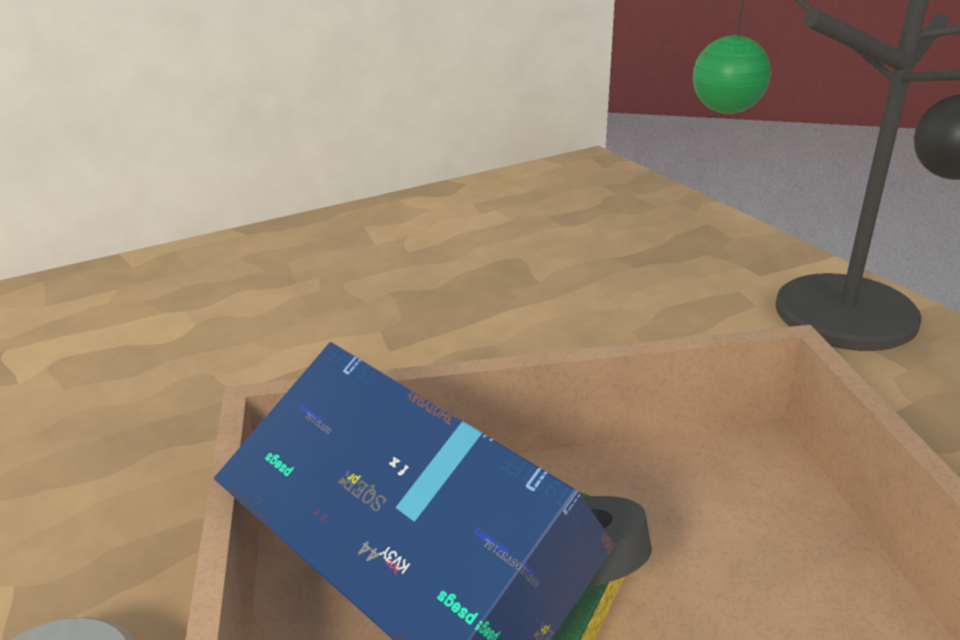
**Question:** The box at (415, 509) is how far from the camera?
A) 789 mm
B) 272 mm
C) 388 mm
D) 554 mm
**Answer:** C

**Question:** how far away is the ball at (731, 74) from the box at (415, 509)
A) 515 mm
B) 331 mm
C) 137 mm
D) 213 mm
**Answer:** A

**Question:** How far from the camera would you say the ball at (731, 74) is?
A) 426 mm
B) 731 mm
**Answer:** B

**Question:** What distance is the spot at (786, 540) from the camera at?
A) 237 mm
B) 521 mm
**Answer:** B

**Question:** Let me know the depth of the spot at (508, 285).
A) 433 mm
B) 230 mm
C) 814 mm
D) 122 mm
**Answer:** C

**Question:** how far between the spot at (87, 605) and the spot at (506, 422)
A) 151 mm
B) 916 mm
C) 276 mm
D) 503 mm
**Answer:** C

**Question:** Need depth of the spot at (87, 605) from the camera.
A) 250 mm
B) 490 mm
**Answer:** B

